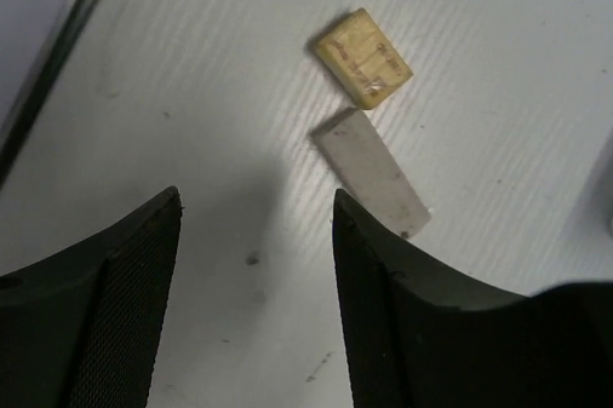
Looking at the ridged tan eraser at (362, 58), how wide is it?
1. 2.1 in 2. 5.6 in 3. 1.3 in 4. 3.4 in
3. 1.3 in
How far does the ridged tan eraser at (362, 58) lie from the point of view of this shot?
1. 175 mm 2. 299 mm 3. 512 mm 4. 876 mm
1. 175 mm
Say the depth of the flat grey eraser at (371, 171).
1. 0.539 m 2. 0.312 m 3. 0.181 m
3. 0.181 m
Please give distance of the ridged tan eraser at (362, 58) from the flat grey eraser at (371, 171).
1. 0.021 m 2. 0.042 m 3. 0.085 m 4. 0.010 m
2. 0.042 m
